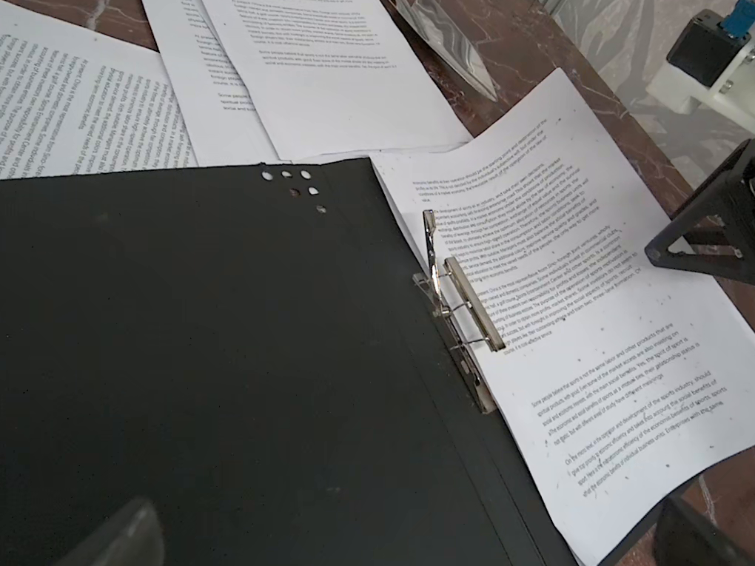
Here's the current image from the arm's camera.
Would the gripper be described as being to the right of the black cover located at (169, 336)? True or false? True
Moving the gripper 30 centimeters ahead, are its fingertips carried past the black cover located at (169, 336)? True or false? True
